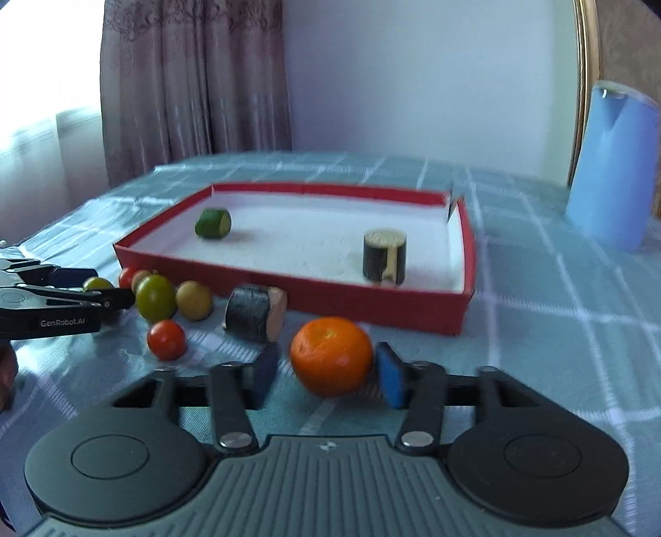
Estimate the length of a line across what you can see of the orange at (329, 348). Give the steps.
Real size ≈ 4.1 cm
Edge pixels: (322, 317), (341, 394)
Size in the image = √((341 - 322)² + (394 - 317)²) = 79 px
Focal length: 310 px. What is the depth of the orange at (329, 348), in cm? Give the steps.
Depth = focal length × real size / size in the image = 310 × 4.1 / 79 = 16.1 cm
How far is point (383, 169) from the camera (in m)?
0.543
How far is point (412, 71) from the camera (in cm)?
94.1
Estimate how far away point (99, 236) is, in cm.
36.3
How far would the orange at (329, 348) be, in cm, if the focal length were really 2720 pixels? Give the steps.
Depth = focal length × real size / size in the image = 2720 × 4.1 / 79 = 141.2 cm
